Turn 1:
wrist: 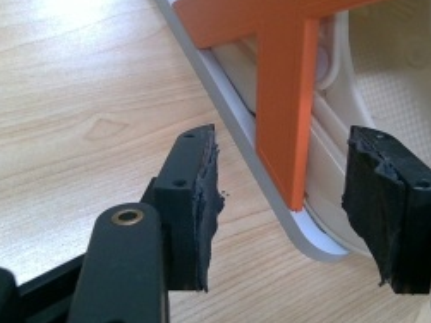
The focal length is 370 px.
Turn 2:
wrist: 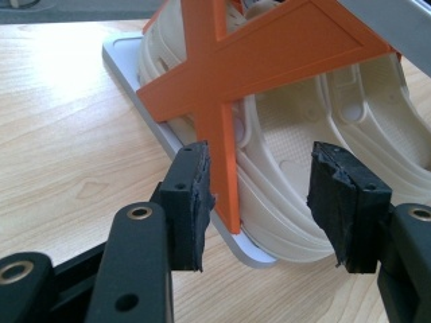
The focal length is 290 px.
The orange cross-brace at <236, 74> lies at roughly 14.4 centimetres from the camera.
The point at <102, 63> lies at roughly 27.8 centimetres from the camera.
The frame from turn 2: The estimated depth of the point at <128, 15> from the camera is 147.5 centimetres.
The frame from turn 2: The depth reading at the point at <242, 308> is 18.4 centimetres.
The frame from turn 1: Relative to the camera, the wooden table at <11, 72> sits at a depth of 19.0 centimetres.
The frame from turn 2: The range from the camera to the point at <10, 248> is 17.0 centimetres.
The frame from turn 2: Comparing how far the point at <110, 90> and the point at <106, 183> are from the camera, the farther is the point at <110, 90>.
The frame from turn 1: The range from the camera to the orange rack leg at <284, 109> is 16.2 centimetres.
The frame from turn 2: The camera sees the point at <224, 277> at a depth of 19.2 centimetres.
